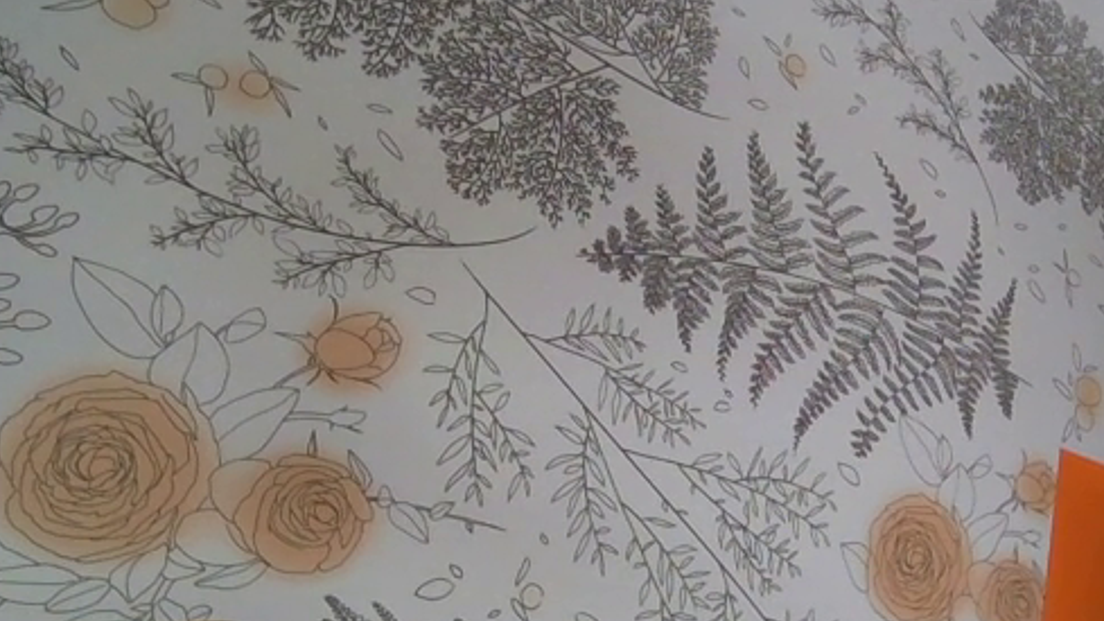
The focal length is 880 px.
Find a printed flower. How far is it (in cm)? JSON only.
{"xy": [107, 459], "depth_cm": 18.3}
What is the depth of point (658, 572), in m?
0.232
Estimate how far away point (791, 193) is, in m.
0.273
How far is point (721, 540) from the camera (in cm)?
24.2
